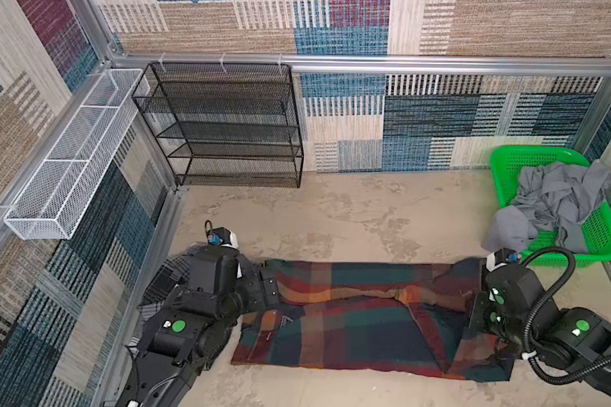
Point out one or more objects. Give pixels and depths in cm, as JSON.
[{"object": "white wire mesh tray", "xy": [54, 202], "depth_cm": 71.7}, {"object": "black wire mesh shelf", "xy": [219, 124], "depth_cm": 113.0}]
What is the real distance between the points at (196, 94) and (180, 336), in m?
0.74
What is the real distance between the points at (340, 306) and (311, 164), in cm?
48.1
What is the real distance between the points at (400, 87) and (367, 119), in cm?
12.3
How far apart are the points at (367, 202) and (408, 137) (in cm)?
22.1
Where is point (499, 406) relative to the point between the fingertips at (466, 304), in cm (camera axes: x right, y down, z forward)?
7.5, 21.4, 3.6
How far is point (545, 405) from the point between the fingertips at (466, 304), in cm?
27.4
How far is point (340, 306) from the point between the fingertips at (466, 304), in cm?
29.1
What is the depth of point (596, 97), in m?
1.08
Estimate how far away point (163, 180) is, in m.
1.23
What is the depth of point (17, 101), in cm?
70.4
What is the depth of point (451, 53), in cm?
99.0
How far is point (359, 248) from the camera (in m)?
1.07
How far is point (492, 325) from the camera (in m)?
0.67
